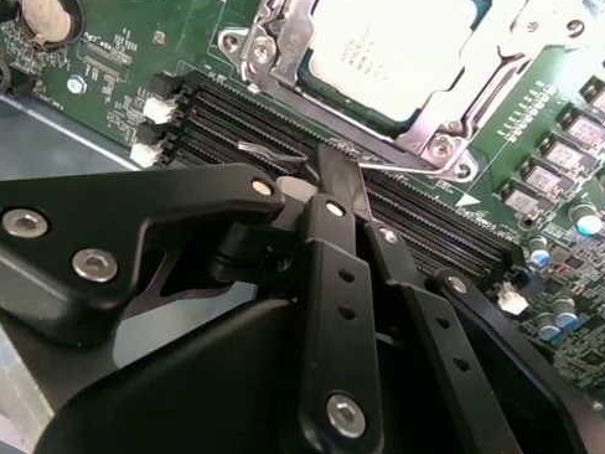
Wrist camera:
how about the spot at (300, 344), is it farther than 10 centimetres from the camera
No.

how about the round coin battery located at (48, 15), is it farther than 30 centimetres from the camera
No.

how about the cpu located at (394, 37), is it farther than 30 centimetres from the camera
No.

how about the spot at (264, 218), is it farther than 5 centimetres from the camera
Yes.

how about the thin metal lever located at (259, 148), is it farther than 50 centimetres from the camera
No.

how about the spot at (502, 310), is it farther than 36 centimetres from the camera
No.

